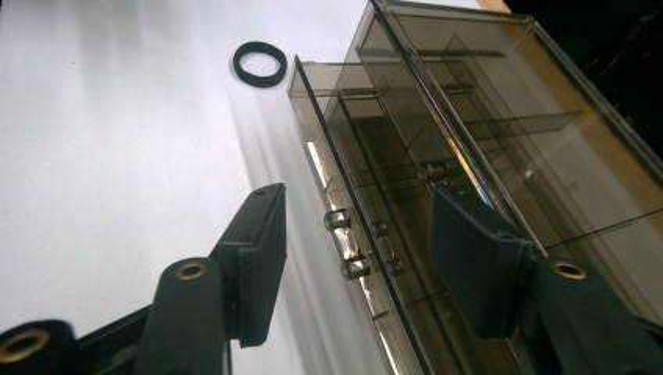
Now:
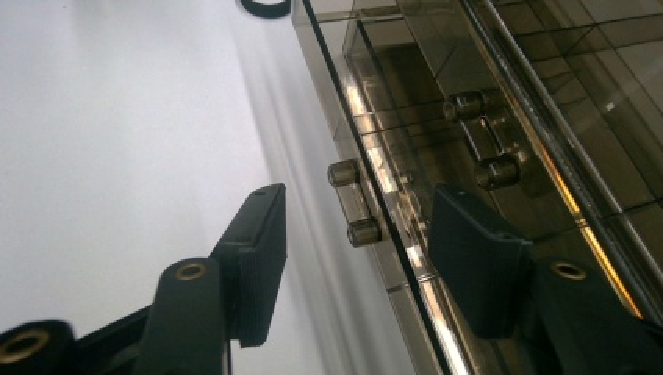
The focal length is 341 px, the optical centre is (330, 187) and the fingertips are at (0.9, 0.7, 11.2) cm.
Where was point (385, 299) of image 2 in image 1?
[368, 327]
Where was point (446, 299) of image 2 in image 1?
[426, 322]
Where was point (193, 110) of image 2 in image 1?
[191, 161]
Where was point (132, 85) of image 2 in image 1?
[134, 136]
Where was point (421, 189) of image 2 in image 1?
[393, 236]
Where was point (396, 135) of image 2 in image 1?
[369, 191]
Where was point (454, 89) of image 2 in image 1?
[423, 158]
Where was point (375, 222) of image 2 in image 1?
[365, 259]
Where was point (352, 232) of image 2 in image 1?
[347, 266]
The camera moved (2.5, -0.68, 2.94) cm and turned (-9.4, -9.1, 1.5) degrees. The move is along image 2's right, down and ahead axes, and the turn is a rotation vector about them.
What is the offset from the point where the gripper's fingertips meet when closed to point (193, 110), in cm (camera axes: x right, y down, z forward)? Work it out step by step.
Match in image 1: (191, 161)
Lens distortion: small
With the camera's turn undone = (191, 161) rotated by (9.4, 9.1, -1.5) degrees = (247, 109)
Shift in x = 247 − 193 = 54 px
Pixels from centre = 247 − 330 = -83 px
Depth = (focal length × move right − pixels from centre × move ahead) / shift = (341 × 2.5 − (-83) × 2.94) / 54 = (852.5 − (-244.02)) / 54 = 1096.52 / 54 = 20.3 cm
Right of the camera = (x − centre x) × depth / focal length = (193 − 330) × 20.3 / 341 = -8.2 cm
Down from the camera = (y − centre y) × depth / focal length = (110 − 187) × 20.3 / 341 = -4.6 cm
Offset = (right, down, depth) − fingertips = (-8.2, -4.6, 20.3) − (0.9, 0.7, 11.2) = (-9.1, -5.3, 9.1) cm
If I closed now, would that point be between the fingertips? no
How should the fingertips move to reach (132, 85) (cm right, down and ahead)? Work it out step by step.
Match in image 1: (134, 136)
Lens distortion: small
With the camera's turn undone = (134, 136) rotated by (9.4, 9.1, -1.5) degrees = (193, 87)
Shift in x = 193 − 132 = 61 px
Pixels from centre = 193 − 330 = -137 px
Depth = (focal length × move right − pixels from centre × move ahead) / shift = (341 × 2.5 − (-137) × 2.94) / 61 = (852.5 − (-402.78)) / 61 = 1255.28 / 61 = 20.6 cm
Right of the camera ≈ -12.1 cm
Down from the camera ≈ -6.3 cm
Offset = (right, down, depth) − fingertips = (-12.1, -6.3, 20.6) − (0.9, 0.7, 11.2) = (-13.0, -7.0, 9.4) cm
If I closed now, would that point be between the fingertips? no
